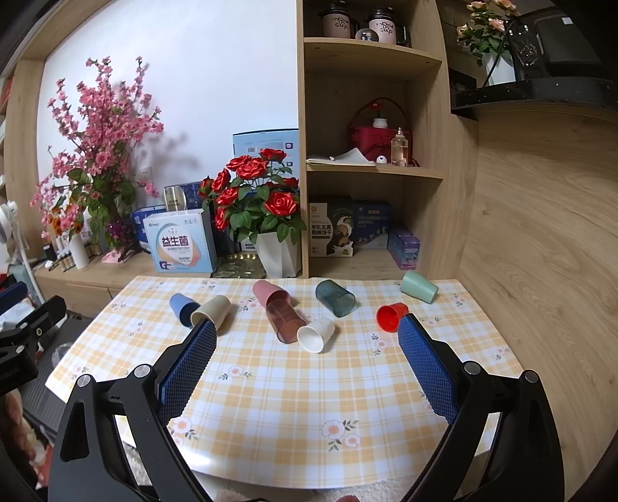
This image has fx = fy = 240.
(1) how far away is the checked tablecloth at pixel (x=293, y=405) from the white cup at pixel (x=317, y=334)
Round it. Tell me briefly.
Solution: About 16 centimetres, straight-line.
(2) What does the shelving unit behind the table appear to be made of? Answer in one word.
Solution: Wood
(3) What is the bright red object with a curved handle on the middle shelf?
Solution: A red bag
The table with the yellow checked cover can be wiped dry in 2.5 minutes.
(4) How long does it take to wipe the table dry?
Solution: 2.5 minutes
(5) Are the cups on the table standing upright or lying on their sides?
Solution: The cups are lying tipped over on their sides.
